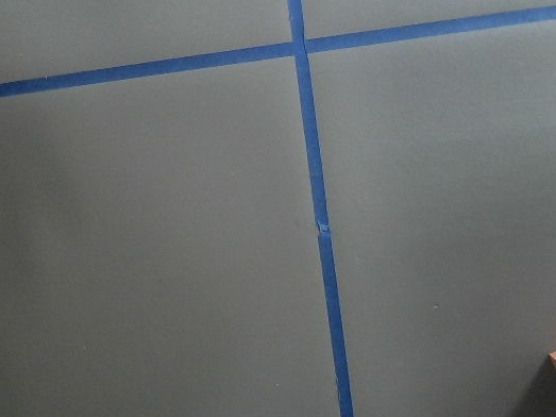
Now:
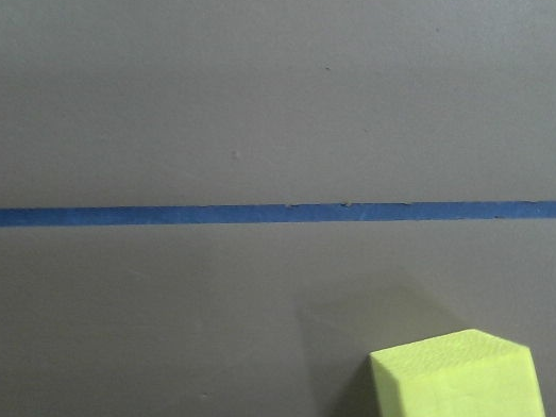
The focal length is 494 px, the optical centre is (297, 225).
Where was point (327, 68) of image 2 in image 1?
out of view
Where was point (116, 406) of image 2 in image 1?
[507, 158]
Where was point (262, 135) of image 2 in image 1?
out of view
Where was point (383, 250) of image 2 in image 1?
out of view
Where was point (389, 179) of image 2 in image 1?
out of view
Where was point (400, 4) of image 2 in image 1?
out of view
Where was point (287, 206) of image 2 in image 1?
out of view
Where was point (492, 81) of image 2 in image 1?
out of view
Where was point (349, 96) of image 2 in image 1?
out of view
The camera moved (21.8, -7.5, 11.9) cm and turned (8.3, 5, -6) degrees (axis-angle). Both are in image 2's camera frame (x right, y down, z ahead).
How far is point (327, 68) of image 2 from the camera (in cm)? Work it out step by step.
Same point in image 1: out of view, so can't triangulate
Depth: about 27.8 cm
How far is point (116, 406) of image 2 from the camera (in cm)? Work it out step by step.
Same point in image 1: (507, 158)
Lens distortion: small
Without the rotation = (507, 158) rotated by (-8.3, -5, 6) degrees = (459, 250)
Disparity in x = 459 - 116 = 343 px
Pixels from centre = 459 - 297 = 162 px
Depth = (focal length * move right - pixels from centre * move ahead) / disparity = (494 * 21.8 - 162 * 11.9) / 343 = (10769.2 - 1927.8) / 343 = 8841.4 / 343 = 25.8 cm
